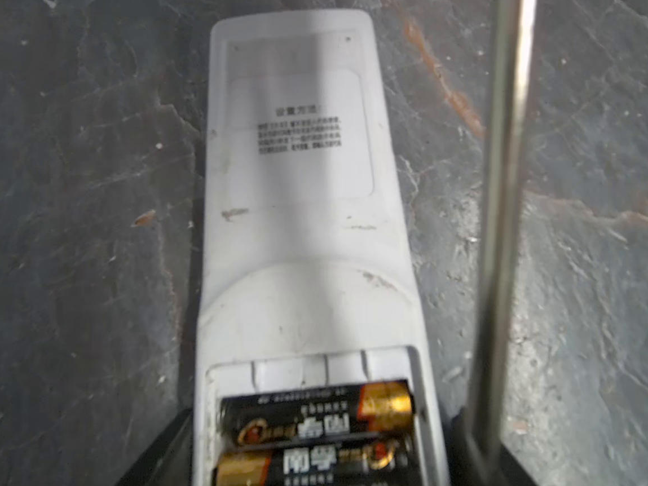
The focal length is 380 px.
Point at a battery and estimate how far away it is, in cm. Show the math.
Pixel: (358, 410)
Opposite edges: (220, 424), (414, 406)
Size in the image = sqrt((414 - 220)**2 + (424 - 406)**2) = 195 px
True size ~ 4.3 cm
Depth = focal length * true size / size in the image = 380 * 4.3 / 195 = 8.4 cm
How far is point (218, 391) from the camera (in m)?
0.09
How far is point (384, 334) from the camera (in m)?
0.09
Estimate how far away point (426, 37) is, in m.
0.14
